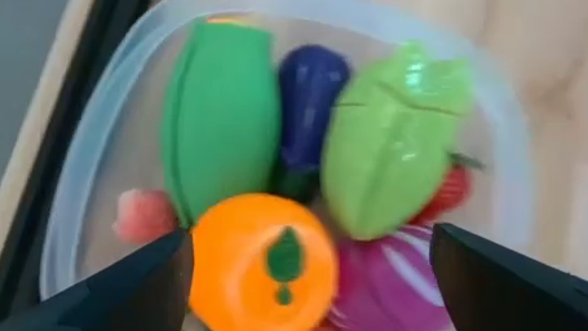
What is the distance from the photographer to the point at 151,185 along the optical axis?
19.2 cm

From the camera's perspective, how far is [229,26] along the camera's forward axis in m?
0.162

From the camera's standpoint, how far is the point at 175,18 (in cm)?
21.4

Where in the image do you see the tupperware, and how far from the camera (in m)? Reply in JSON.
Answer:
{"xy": [113, 115], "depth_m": 0.185}

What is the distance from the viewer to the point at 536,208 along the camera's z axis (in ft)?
0.651

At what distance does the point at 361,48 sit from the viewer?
215mm

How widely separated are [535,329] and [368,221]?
73 mm

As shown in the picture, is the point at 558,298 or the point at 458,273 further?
the point at 458,273

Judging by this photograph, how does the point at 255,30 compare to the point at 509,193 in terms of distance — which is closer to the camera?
the point at 255,30

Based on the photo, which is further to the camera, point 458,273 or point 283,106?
point 283,106

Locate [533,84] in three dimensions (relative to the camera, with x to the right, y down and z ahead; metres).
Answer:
(0.117, -0.039, 0.211)

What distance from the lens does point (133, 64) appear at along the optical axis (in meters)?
0.196

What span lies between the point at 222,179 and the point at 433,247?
78 millimetres

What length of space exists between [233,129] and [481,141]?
0.123 metres

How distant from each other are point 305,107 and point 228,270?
0.068m

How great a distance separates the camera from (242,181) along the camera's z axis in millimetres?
153

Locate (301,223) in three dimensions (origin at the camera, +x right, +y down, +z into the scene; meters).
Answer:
(0.002, 0.018, 0.134)

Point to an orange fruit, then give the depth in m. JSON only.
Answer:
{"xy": [261, 272], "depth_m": 0.125}

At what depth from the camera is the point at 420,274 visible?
0.447 ft
